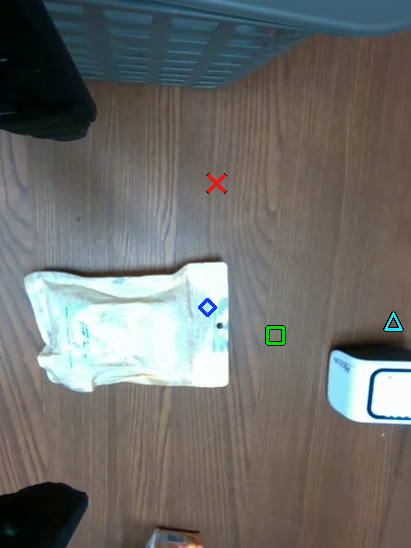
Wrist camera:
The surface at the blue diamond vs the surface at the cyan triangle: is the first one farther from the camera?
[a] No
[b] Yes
a
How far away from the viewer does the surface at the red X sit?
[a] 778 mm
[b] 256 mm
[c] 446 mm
c
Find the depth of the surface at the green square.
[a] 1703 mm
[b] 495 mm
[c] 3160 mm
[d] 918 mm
b
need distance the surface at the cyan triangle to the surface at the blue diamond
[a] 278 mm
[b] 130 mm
a
